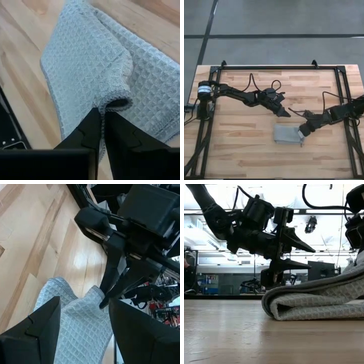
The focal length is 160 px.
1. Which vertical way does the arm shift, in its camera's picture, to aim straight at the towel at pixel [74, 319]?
down
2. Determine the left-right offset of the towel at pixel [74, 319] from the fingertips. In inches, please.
left 0.2 inches
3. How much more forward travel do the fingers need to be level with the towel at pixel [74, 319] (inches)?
approx. 2.9 inches
